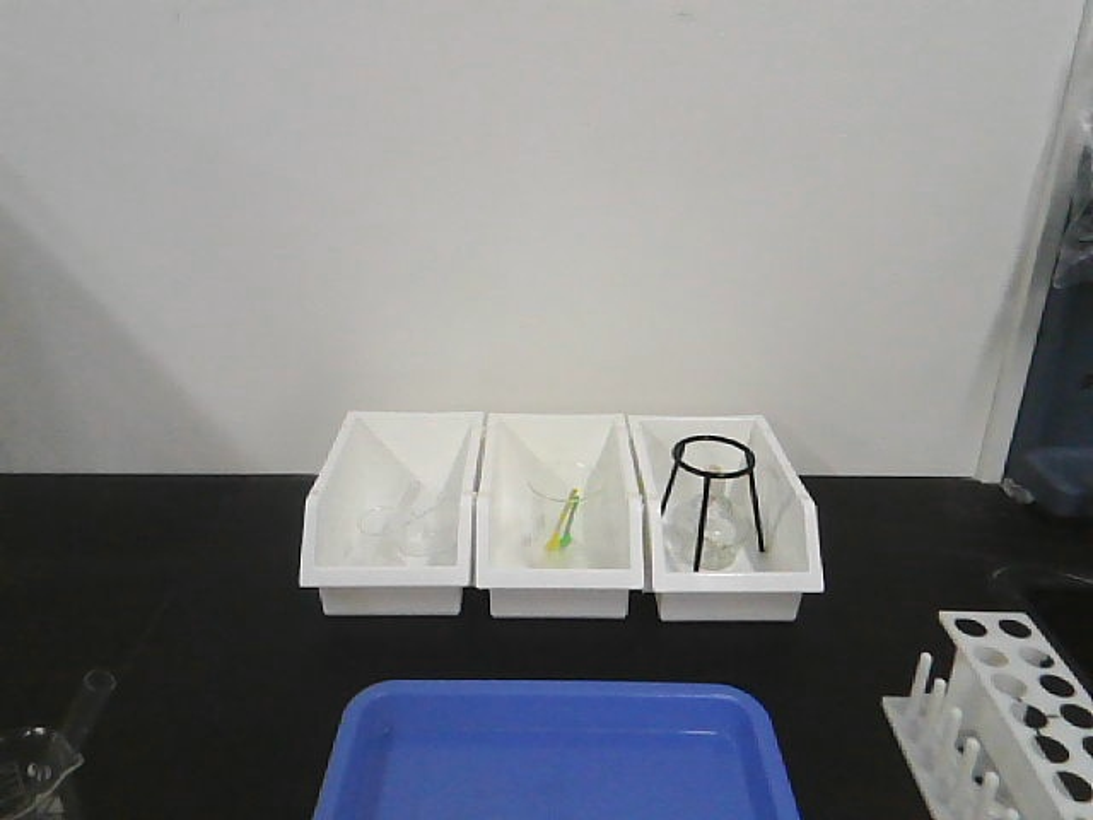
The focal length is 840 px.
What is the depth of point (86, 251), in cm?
95.5
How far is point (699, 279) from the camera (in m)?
0.97
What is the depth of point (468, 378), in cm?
101.8
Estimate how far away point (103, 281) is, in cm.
96.8
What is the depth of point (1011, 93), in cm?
88.4
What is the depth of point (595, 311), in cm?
98.6
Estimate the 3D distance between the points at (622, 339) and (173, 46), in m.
0.57
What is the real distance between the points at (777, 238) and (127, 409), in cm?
80.8
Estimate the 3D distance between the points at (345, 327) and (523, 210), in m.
0.25
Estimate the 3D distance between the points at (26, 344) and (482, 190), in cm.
57.3
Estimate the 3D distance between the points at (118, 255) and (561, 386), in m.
0.53
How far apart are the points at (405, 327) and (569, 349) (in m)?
0.20
